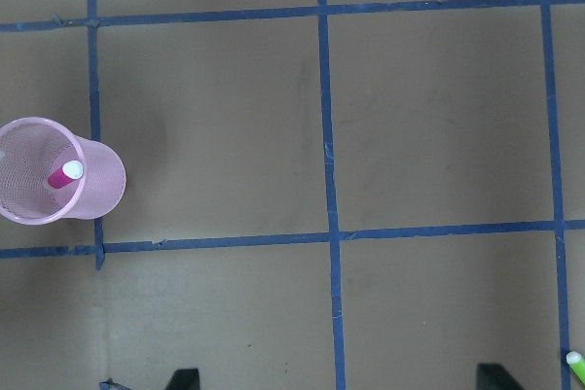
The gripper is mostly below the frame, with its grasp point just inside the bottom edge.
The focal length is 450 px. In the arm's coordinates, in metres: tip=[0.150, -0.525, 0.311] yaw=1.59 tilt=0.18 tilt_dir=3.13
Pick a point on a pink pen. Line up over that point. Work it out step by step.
Pink pen: pixel (71, 171)
Going straight down, the gripper lands at: (313, 289)
Error right in the picture ≈ -0.194 m
Error up in the picture ≈ 0.110 m
Picture right, in the arm's axes = (cos(yaw), sin(yaw)) = (cos(1.59), sin(1.59)) = (-0.019, 1.000)
Picture up, in the arm's axes = (-sin(yaw), cos(yaw)) = (-1.000, -0.019)
Move = error right × picture right + error up × picture up = -0.194 × (-0.019, 1.000) + 0.110 × (-1.000, -0.019) = (-0.106, -0.196) m
Target = tip + move = (0.150, -0.525) + (-0.106, -0.196) = (0.044, -0.721) m
Length of the move = √((-0.106)² + (-0.196)²) = 0.223 m
Lined up to begin with (within 0.02 m)? 0.223 ≥ 0.02, so no
